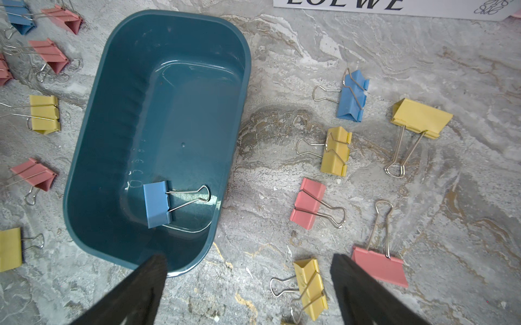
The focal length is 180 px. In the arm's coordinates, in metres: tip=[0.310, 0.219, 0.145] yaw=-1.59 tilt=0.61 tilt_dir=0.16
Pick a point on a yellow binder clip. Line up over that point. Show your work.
Yellow binder clip: pixel (418, 117)
Spot straight below the gripper: (264, 220)
Error right in the picture ≈ 0.175 m
Error up in the picture ≈ 0.112 m
Picture right, in the arm's axes = (cos(yaw), sin(yaw)) = (cos(-1.59), sin(-1.59)) = (-0.019, -1.000)
Picture up, in the arm's axes = (-sin(yaw), cos(yaw)) = (1.000, -0.019)
Move = error right × picture right + error up × picture up = 0.175 × (-0.019, -1.000) + 0.112 × (1.000, -0.019) = (0.109, -0.177) m
Target = tip + move = (0.310, 0.219) + (0.109, -0.177) = (0.419, 0.042) m
Distance to move = √(0.109² + (-0.177)²) = 0.208 m
Lined up before moving (within 0.02 m)? 0.208 ≥ 0.02, so no
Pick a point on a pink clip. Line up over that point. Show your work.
Pink clip: pixel (46, 48)
Spot straight below the gripper: (264, 220)
Error right in the picture ≈ -0.329 m
Error up in the picture ≈ 0.231 m
Picture right, in the arm's axes = (cos(yaw), sin(yaw)) = (cos(-1.59), sin(-1.59)) = (-0.019, -1.000)
Picture up, in the arm's axes = (-sin(yaw), cos(yaw)) = (1.000, -0.019)
Move = error right × picture right + error up × picture up = -0.329 × (-0.019, -1.000) + 0.231 × (1.000, -0.019) = (0.237, 0.325) m
Target = tip + move = (0.310, 0.219) + (0.237, 0.325) = (0.547, 0.544) m
Distance to move = √(0.237² + 0.325²) = 0.402 m
Lined up before moving (within 0.02 m)? 0.402 ≥ 0.02, so no
